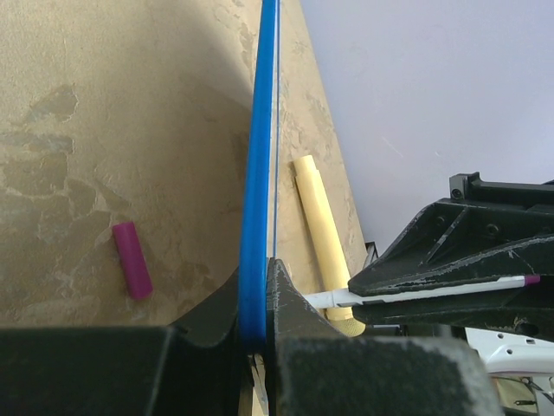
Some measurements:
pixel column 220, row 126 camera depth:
0.294 m
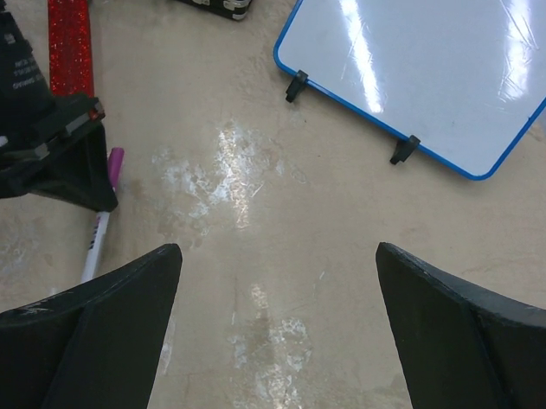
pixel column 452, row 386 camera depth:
0.083 m
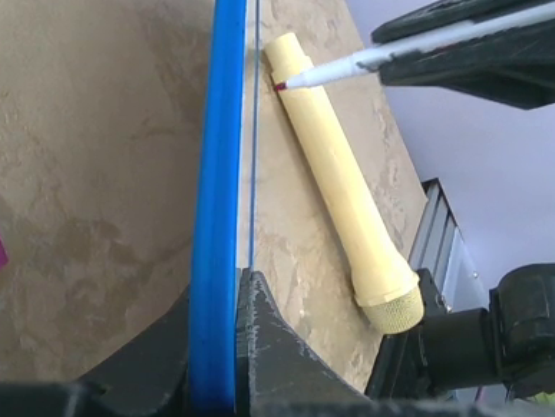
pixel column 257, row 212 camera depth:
0.345 m
